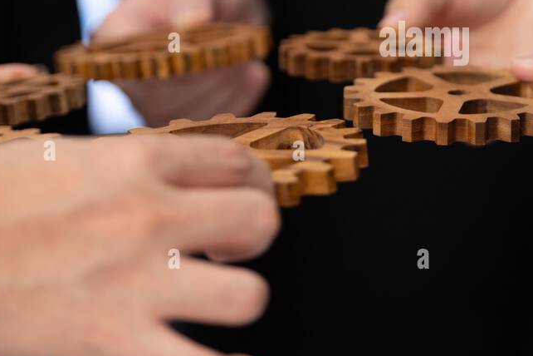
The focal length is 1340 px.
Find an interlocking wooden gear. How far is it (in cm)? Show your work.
Location: (287, 148)
Endpoints: (129, 131), (367, 165)
Size in the image = √((367 - 129)² + (165 - 131)²) = 240 px
Physical size ≈ 9.0 cm
Distance from the camera = focal length · physical size / size in the image = 1340 · 9.0 / 240 = 50.2 cm
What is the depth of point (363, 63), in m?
0.611
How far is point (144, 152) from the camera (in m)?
0.415
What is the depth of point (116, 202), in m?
0.411
